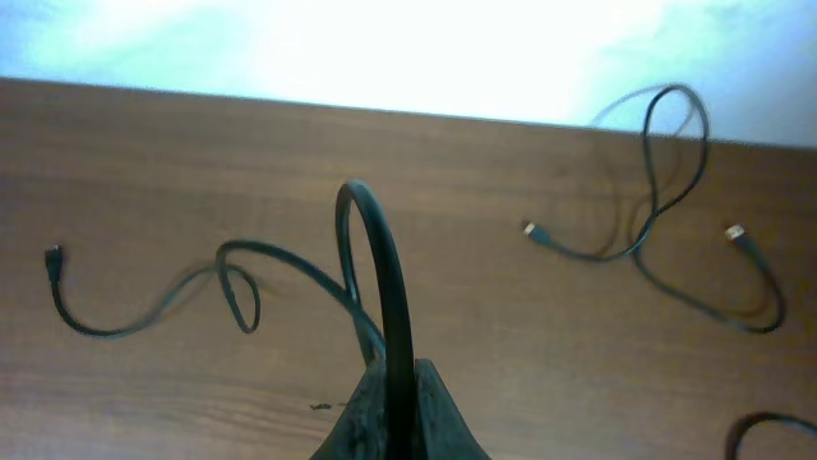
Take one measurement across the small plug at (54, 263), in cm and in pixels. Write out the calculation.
True span ≈ 4.7 cm
Endpoints: (54, 245), (54, 283)
Span in the image = 283 − 245 = 38 px
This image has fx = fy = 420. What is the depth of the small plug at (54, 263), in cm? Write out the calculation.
Distance = focal length × true span / span in the image = 420 × 4.7 / 38 = 51.9 cm
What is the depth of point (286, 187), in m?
0.54
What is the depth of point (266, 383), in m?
0.45
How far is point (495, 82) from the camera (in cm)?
51.6
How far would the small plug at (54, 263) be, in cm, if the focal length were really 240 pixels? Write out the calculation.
Distance = focal length × true span / span in the image = 240 × 4.7 / 38 = 29.7 cm
